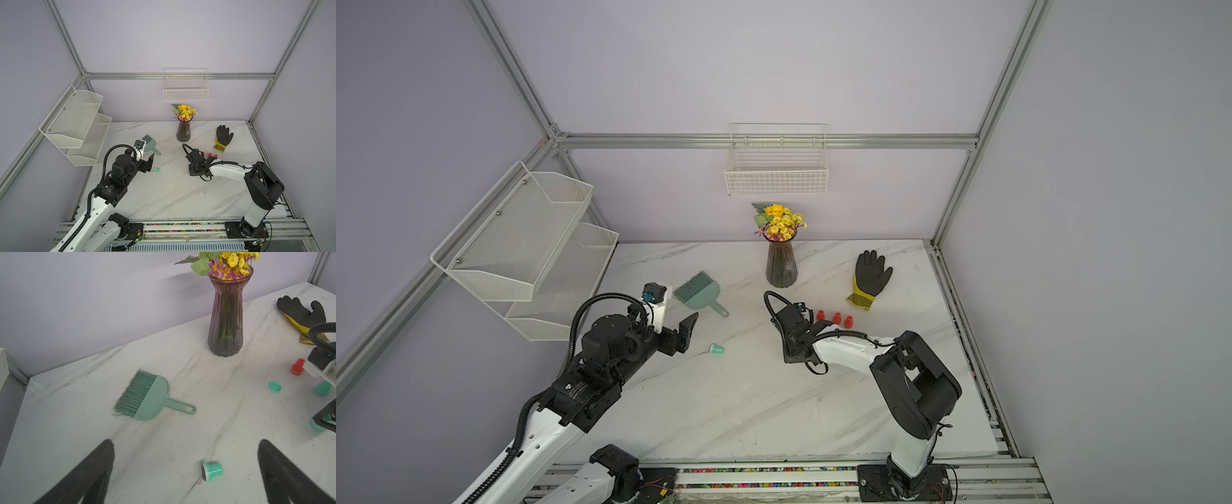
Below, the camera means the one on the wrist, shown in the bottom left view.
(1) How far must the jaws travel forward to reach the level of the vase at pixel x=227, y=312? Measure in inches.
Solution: 13.5in
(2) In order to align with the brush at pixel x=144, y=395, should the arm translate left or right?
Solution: left
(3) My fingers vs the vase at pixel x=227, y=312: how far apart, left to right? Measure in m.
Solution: right 0.097m
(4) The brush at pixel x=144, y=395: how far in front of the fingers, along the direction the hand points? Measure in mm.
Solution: 269mm
